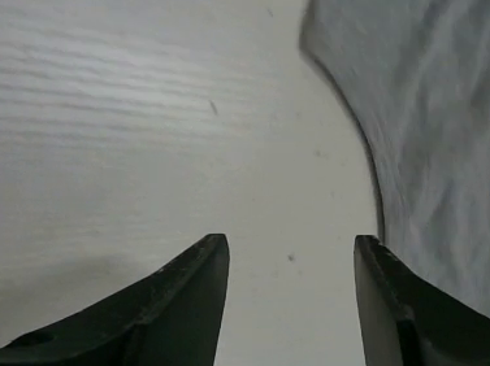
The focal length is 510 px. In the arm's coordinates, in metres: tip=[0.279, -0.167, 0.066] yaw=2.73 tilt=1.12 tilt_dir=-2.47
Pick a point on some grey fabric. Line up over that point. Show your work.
Grey fabric: at (423, 24)
Going straight down, the gripper lands at: (189, 239)
Offset right in the image: about 0.145 m
Offset up in the image: about 0.116 m
Image right, in the arm's axes = (cos(yaw), sin(yaw)) = (cos(2.73), sin(2.73)) = (-0.916, 0.400)
Image up, in the arm's axes = (-sin(yaw), cos(yaw)) = (-0.400, -0.916)
Move = offset right * image right + offset up * image up = 0.145 * (-0.916, 0.400) + 0.116 * (-0.400, -0.916) = (-0.179, -0.048) m
New position = tip + move = (0.279, -0.167) + (-0.179, -0.048) = (0.100, -0.215) m
Length of the move = sqrt((-0.179)^2 + (-0.048)^2) = 0.185 m
Already lined up (within 0.02 m)? 0.185 >= 0.02, so no
